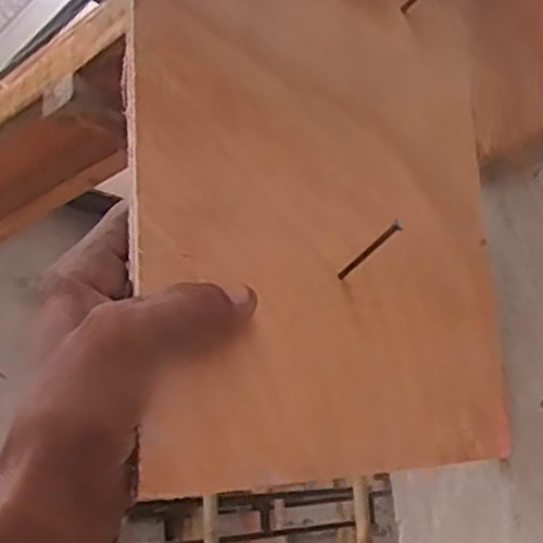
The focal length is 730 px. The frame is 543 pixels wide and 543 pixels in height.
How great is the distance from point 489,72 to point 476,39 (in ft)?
0.074

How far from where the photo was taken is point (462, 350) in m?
0.345

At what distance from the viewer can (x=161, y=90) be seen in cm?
30.3

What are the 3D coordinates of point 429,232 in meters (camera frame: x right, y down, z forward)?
(0.077, -0.019, 0.350)

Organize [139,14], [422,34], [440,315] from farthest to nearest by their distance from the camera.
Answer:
[422,34] > [440,315] > [139,14]

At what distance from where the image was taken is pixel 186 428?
27.9 centimetres

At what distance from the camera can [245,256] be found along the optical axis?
0.300m

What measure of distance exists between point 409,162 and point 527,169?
2.56 inches

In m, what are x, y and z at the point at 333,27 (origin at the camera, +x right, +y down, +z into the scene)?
(0.031, -0.118, 0.354)

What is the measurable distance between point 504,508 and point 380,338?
0.352 ft

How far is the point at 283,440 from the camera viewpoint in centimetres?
30.1

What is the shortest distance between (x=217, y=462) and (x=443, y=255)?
14.6cm

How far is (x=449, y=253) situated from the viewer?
1.153 feet

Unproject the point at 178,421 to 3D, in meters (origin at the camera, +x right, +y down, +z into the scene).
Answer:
(-0.034, 0.056, 0.277)

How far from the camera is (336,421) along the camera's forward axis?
1.024ft

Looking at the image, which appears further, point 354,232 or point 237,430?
point 354,232

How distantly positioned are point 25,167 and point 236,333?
0.909m

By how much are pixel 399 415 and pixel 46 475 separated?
0.492 feet

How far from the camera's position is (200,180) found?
0.298 metres

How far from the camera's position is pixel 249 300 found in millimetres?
289

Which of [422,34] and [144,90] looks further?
[422,34]

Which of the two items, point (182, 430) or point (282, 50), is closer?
point (182, 430)

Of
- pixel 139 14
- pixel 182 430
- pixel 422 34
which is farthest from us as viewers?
pixel 422 34
